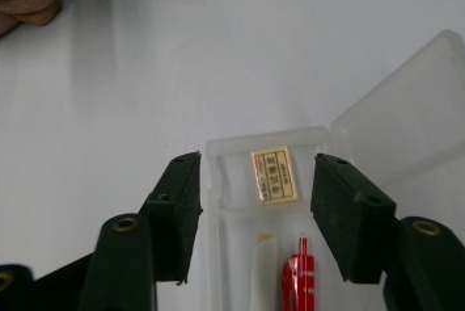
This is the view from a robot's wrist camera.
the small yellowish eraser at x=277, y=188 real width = 2.0 cm
